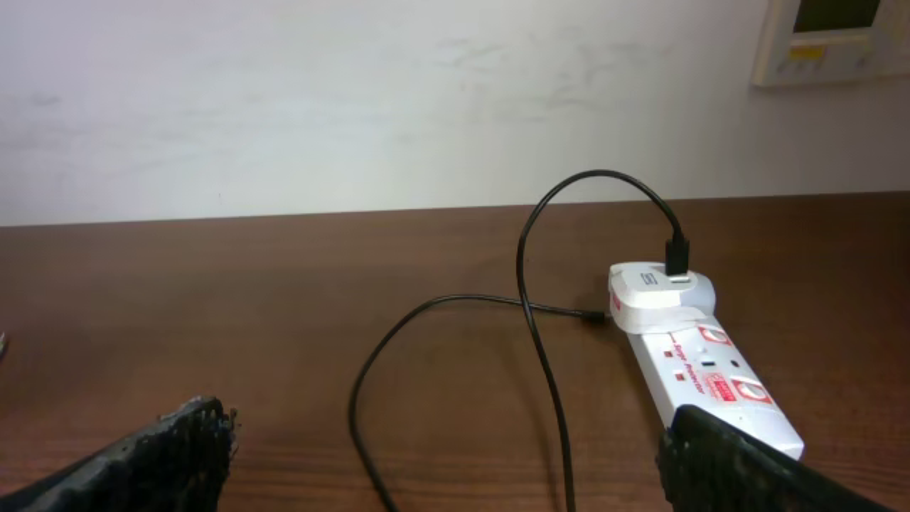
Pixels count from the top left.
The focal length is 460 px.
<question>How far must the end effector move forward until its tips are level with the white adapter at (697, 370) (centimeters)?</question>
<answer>17 cm</answer>
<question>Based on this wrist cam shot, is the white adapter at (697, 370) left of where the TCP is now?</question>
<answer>no</answer>
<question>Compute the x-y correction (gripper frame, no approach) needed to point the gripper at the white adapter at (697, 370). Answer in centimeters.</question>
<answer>16 cm right; 12 cm down</answer>
